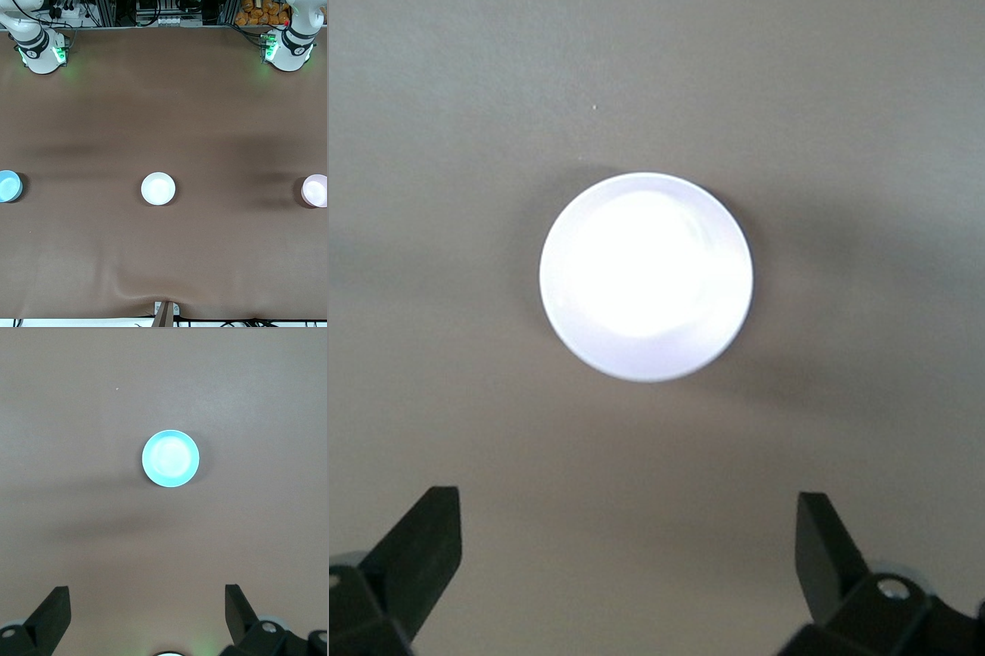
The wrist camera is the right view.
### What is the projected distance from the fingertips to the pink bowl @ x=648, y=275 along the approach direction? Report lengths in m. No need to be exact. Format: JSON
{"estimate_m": 0.19}

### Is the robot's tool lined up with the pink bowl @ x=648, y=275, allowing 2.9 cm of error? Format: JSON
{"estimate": false}

